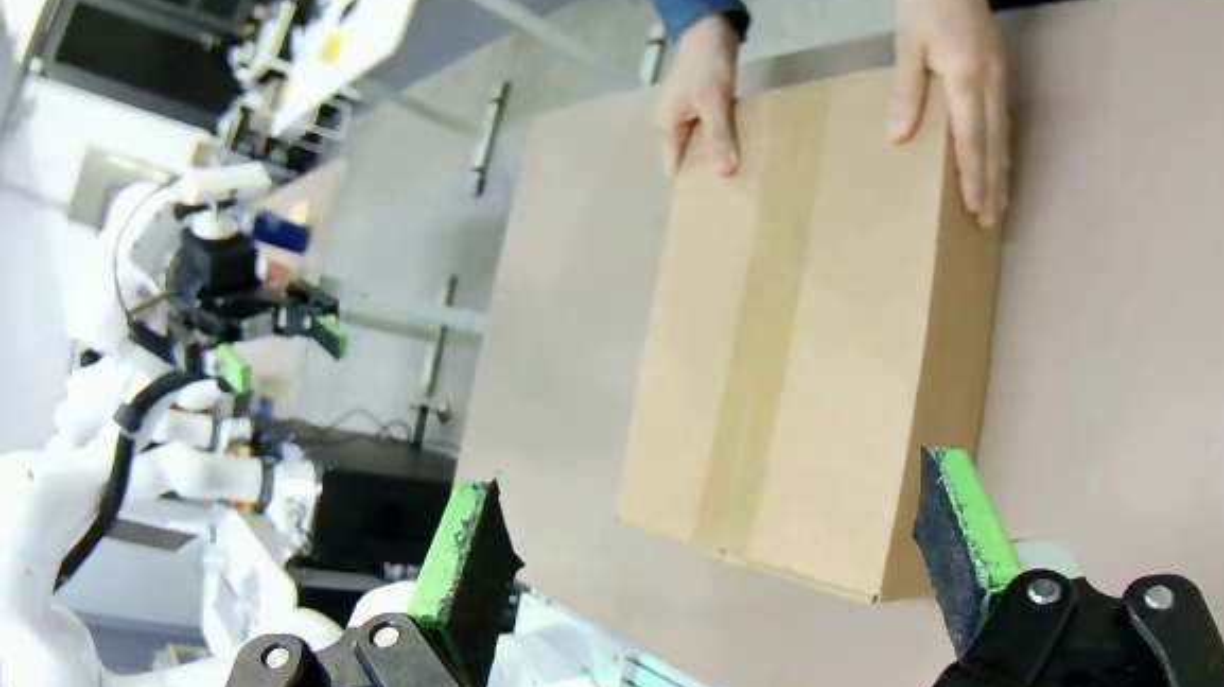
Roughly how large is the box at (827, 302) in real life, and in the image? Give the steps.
Real span ≈ 34.7 cm
Endpoints: (779, 573), (869, 72)
Apparent span = √((869 − 779)² + (573 − 72)²) = 509 px
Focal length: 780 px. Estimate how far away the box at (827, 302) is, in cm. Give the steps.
Depth = focal length × real span / apparent span = 780 × 34.7 / 509 = 53.2 cm
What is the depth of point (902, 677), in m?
0.506
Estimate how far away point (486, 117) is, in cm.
304.5
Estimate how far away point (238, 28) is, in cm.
448.0
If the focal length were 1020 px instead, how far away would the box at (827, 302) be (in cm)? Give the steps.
Depth = focal length × real span / apparent span = 1020 × 34.7 / 509 = 69.5 cm
